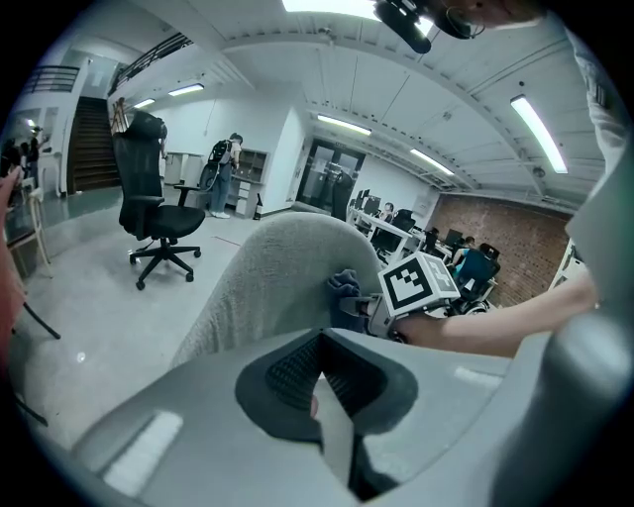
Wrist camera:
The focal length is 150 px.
Query: Distance from camera: which is greater, pixel x=319, y=201 or pixel x=407, y=217?
Result: pixel x=319, y=201
Query: Distance from camera: which is greater, pixel x=194, y=298 or pixel x=369, y=203?
Result: pixel x=369, y=203
Query: Distance from camera: which is greater, pixel x=211, y=272 or pixel x=304, y=134?
Result: pixel x=304, y=134
Query: Estimate the distance from the camera to pixel x=399, y=166.
Result: 3.98 metres
Query: Between pixel x=407, y=217 and pixel x=304, y=134, what's the distance?
Result: 3.43 metres
Query: For the log: distance between pixel x=211, y=272 and pixel x=194, y=298?
Result: 0.32 metres
